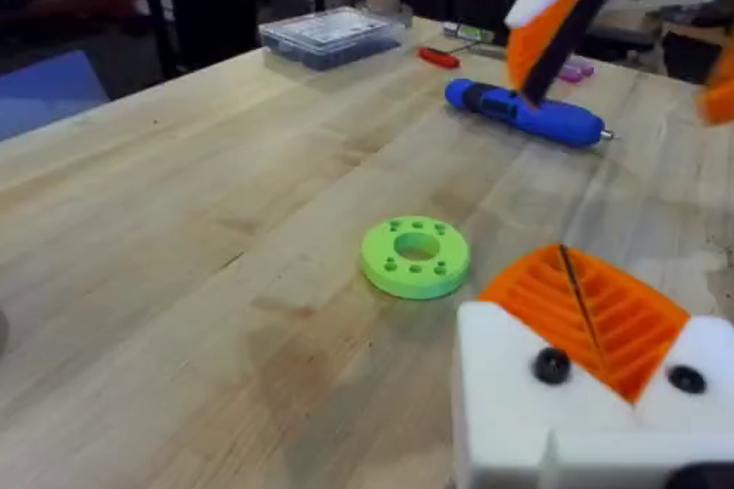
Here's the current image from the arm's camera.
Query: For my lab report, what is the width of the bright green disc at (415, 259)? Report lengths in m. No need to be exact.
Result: Maybe 0.09m.
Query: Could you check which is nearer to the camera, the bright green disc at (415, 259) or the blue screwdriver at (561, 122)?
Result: The bright green disc is nearer.
